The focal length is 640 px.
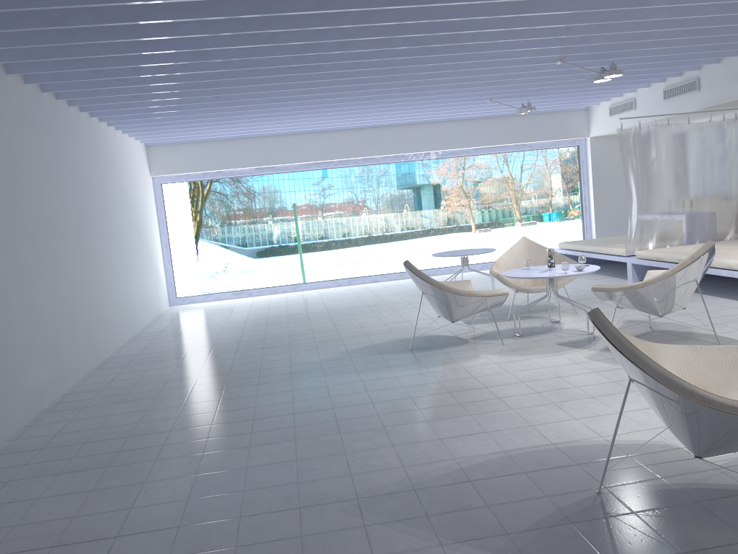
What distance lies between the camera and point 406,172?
11909 millimetres

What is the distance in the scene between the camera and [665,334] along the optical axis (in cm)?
508

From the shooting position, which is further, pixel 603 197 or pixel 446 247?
pixel 446 247

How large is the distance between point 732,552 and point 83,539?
7.97 feet

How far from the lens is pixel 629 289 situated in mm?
4654

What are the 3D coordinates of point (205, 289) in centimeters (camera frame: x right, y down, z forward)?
(-297, 23, 1162)

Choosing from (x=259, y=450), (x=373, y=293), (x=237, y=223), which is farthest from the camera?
(x=237, y=223)

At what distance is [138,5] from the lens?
3.79m

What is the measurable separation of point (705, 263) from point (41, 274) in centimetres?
498

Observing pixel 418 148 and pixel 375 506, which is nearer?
pixel 375 506

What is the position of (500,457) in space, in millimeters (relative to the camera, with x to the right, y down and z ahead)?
(623, 855, 3027)

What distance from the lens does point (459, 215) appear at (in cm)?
1212

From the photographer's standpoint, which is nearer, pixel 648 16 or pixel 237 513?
pixel 237 513

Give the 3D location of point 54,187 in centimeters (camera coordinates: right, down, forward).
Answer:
(-267, -76, 543)

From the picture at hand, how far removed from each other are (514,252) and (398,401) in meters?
3.22

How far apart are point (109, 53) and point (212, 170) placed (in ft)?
17.4

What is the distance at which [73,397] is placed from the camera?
4937 millimetres

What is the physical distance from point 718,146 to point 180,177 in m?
7.42

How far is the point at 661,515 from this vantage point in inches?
93.3

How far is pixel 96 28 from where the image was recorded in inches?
161

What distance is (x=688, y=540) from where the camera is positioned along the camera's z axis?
2188 mm

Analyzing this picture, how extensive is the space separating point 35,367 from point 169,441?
1.57 m

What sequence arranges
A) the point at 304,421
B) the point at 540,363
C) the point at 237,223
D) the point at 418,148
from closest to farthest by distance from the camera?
the point at 304,421
the point at 540,363
the point at 418,148
the point at 237,223
